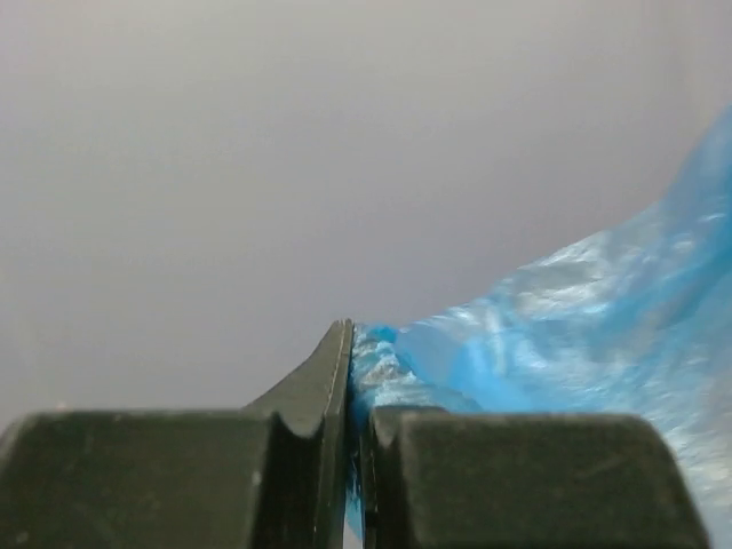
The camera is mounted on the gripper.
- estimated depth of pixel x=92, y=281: 17.2 inches
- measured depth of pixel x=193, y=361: 17.9 inches
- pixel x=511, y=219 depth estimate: 20.9 inches
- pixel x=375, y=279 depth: 19.5 inches
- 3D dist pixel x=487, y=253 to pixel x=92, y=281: 16.6 inches
